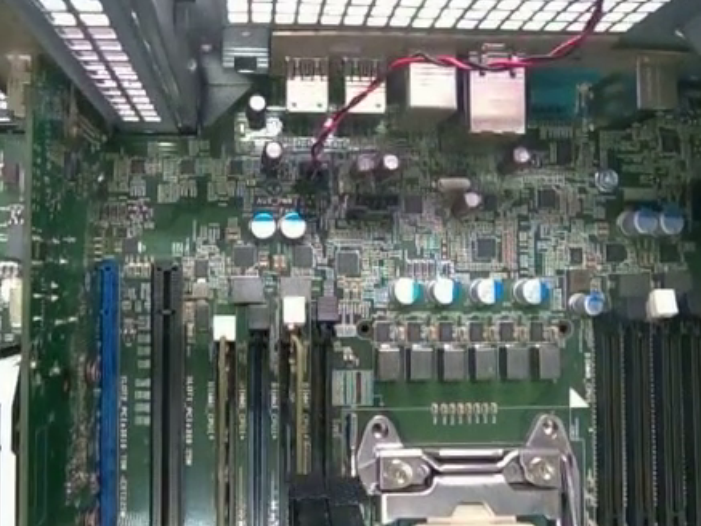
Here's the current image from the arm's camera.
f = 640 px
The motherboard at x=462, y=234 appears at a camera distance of 0.21 meters.
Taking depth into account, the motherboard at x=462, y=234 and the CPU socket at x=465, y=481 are 0.08 meters apart.
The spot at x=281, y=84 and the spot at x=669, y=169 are 0.14 meters apart.
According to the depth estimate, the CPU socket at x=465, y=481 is 0.21 meters from the camera.
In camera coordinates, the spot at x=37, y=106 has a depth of 0.13 meters.
